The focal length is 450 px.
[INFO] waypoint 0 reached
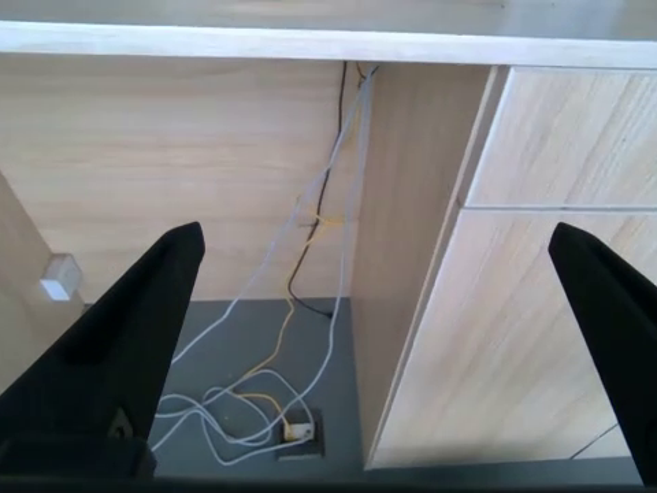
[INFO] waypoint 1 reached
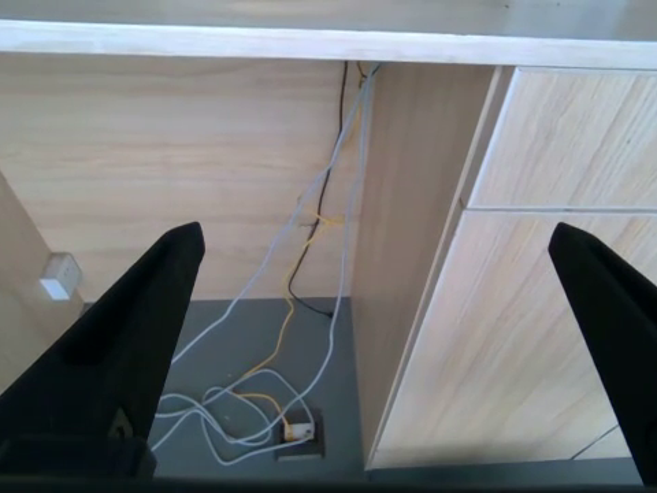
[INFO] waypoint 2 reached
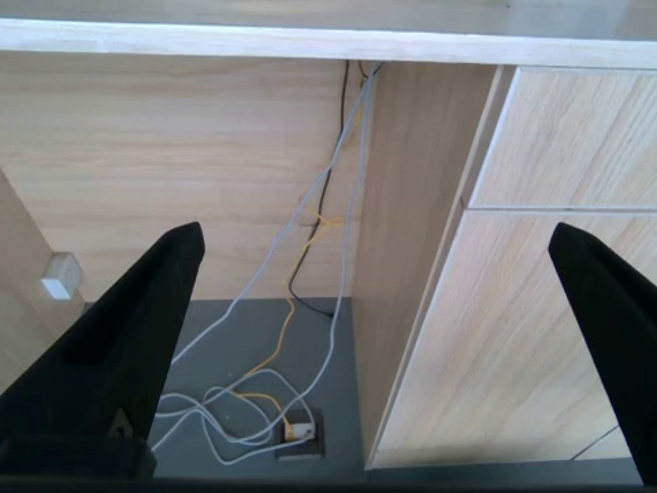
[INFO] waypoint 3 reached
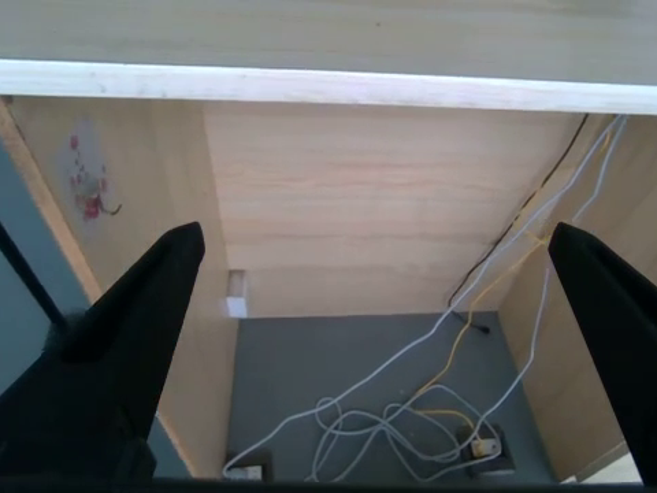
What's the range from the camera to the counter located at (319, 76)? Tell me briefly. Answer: 23.2 centimetres.
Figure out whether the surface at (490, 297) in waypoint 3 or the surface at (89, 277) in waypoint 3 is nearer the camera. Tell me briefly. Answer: That would be the surface at (89, 277) in waypoint 3.
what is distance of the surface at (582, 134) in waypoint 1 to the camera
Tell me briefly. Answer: Estimated at 33.7 centimetres.
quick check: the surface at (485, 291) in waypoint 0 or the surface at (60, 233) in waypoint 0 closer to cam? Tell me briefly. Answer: The surface at (485, 291) in waypoint 0 is closest.
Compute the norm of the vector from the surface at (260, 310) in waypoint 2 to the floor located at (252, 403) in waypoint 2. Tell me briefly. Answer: 25.9 centimetres or so.
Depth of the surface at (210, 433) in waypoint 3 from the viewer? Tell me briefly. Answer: 85.7 centimetres.
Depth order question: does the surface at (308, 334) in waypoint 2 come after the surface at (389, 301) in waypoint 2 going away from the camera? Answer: yes
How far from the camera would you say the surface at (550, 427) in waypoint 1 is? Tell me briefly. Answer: It's roughly 79.7 centimetres from the lens.
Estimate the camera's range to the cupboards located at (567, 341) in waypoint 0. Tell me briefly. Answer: 57.7 centimetres or so.
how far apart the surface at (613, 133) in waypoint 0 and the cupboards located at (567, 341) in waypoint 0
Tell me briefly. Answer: I'd say 32.8 centimetres.
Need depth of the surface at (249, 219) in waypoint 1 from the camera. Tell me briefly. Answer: The depth is 108.5 centimetres.
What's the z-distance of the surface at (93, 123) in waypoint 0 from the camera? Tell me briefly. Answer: About 90.2 centimetres.
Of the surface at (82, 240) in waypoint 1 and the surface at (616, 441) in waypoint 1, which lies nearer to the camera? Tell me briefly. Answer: The surface at (616, 441) in waypoint 1, I think.
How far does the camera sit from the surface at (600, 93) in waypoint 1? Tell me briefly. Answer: That's 31.2 centimetres.
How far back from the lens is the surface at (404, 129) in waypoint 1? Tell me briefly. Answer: Estimated at 60.0 centimetres.
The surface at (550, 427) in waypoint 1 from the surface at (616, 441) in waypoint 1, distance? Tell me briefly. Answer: Estimated: 19.1 centimetres.
